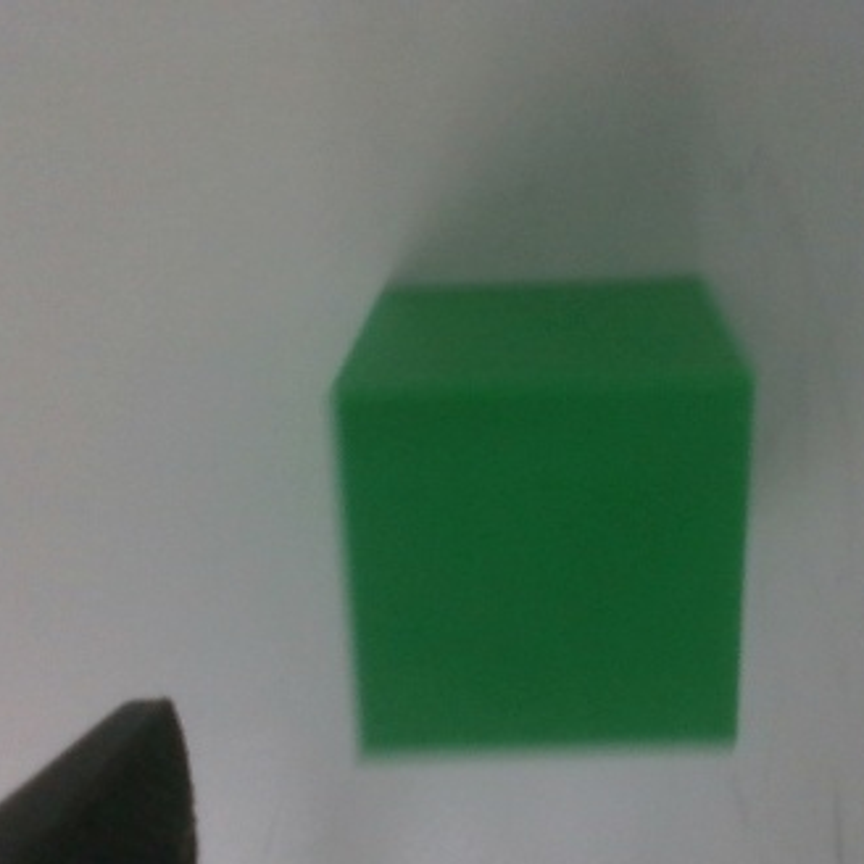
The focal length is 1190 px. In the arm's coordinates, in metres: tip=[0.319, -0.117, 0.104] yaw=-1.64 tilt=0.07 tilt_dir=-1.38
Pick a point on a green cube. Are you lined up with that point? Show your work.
Green cube: at (546, 514)
Going straight down, the gripper lands at: (543, 660)
Error right in the image ≈ 0.001 m
Error up in the image ≈ 0.018 m
Image right, in the arm's axes = (cos(yaw), sin(yaw)) = (cos(-1.64), sin(-1.64)) = (-0.069, -0.998)
Image up, in the arm's axes = (-sin(yaw), cos(yaw)) = (0.998, -0.069)
Move = error right × image right + error up × image up = 0.001 × (-0.069, -0.998) + 0.018 × (0.998, -0.069) = (0.018, -0.002) m
Goal = tip + move = (0.319, -0.117) + (0.018, -0.002) = (0.337, -0.119) m
Distance to move = √(0.018² + (-0.002)²) = 0.018 m
Lined up (within 0.02 m)? 0.018 < 0.02, so yes
